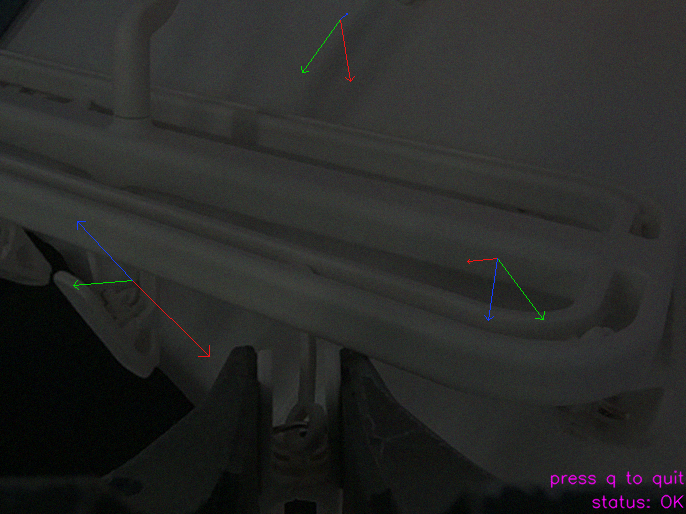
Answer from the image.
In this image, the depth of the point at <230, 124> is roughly 25 centimeters.
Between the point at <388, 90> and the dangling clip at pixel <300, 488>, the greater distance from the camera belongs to the point at <388, 90>.
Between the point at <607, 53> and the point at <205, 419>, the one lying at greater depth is the point at <607, 53>.
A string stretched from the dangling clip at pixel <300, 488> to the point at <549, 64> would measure 22 centimeters.
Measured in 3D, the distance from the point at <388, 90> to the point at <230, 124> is 8 centimeters.
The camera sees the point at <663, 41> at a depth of 27 centimeters.
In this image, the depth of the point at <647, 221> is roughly 24 centimeters.
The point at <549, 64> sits 28 centimeters from the camera.
